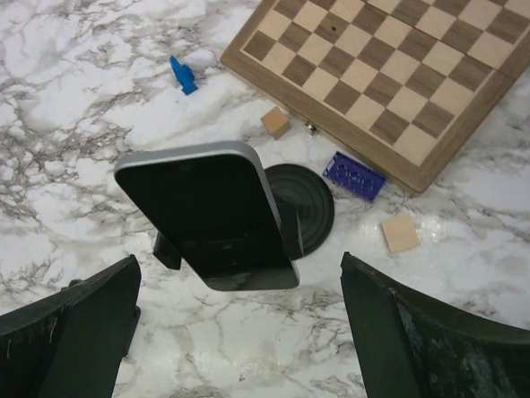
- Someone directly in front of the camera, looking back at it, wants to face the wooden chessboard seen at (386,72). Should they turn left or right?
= left
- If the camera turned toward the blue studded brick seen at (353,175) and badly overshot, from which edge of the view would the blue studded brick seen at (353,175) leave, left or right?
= left
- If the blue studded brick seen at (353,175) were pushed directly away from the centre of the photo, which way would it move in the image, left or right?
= right
